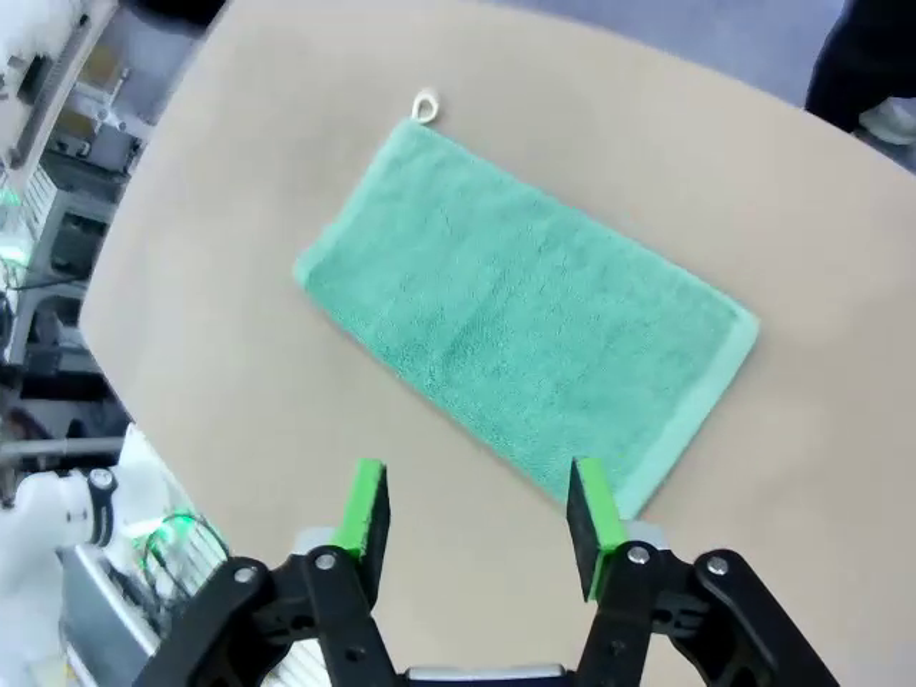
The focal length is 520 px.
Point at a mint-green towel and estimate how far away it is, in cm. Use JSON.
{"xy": [561, 339], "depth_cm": 35.5}
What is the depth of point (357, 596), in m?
0.09
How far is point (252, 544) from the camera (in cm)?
46.3
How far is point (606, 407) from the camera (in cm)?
33.7
